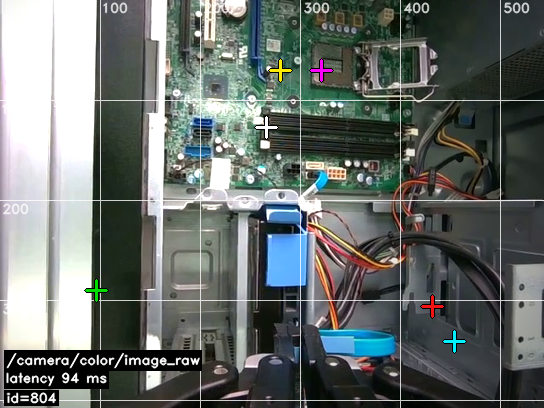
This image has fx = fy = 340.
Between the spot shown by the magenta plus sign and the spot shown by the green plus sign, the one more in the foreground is the spot shown by the green plus sign.
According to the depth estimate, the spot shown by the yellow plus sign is 32 cm from the camera.
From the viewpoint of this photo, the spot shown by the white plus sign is 31 cm away.
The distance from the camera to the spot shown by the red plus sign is 30 cm.
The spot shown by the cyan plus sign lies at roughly 28 cm from the camera.
